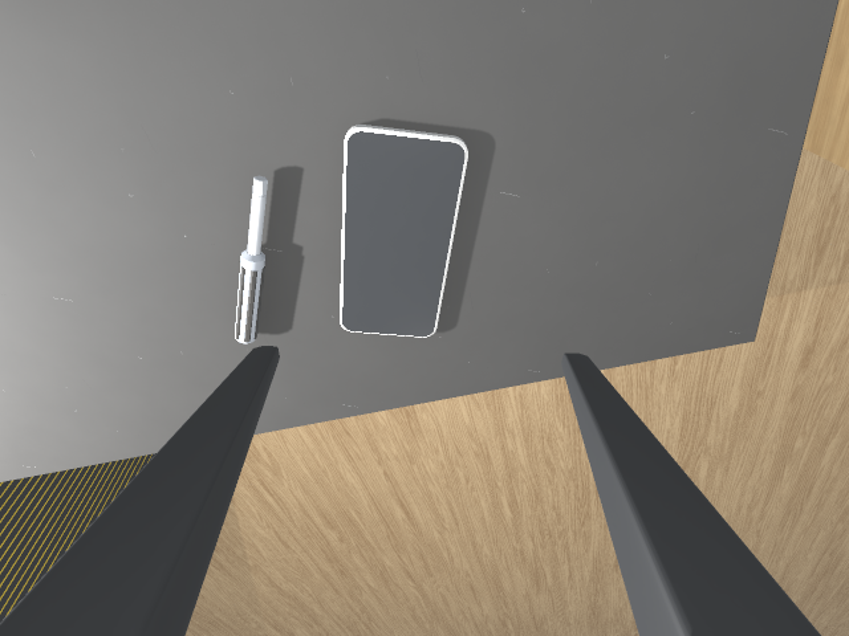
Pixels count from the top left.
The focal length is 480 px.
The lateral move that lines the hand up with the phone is 1.9cm left.
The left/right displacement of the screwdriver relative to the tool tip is 11.6cm left.
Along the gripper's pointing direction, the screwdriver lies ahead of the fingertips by 18.5cm.
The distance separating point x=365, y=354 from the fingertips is 27.5cm.
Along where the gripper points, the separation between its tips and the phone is 19.6cm.
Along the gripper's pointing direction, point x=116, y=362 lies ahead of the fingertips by 19.8cm.
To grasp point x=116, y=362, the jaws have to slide left.
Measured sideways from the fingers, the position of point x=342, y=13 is 4.3cm left.
